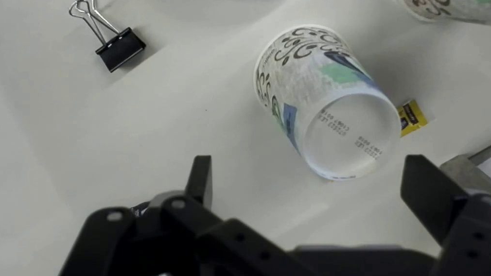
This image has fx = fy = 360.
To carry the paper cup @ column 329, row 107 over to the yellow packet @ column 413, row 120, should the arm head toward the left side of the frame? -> no
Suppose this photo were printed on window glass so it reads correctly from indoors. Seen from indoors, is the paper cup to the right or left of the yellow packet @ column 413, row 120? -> left
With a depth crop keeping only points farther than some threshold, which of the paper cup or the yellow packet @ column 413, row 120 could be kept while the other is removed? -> the yellow packet
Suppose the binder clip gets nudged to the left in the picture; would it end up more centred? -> no
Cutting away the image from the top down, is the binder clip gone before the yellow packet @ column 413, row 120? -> yes
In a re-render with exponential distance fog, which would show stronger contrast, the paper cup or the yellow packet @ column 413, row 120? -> the paper cup
